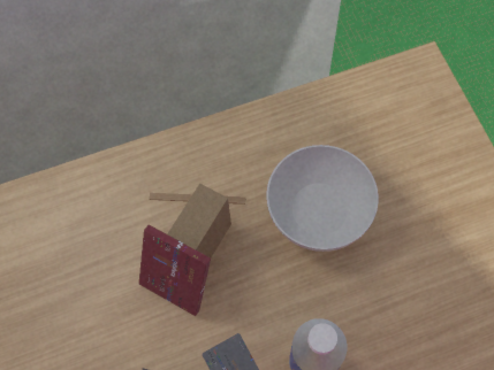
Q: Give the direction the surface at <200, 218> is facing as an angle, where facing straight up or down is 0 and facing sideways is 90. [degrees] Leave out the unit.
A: 0
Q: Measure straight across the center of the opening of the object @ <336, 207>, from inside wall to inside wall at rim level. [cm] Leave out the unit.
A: 14.0
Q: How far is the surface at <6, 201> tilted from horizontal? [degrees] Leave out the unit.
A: 0
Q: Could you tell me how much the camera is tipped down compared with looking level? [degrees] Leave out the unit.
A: 68
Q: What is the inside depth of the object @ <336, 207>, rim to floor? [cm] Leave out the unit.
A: 5.0
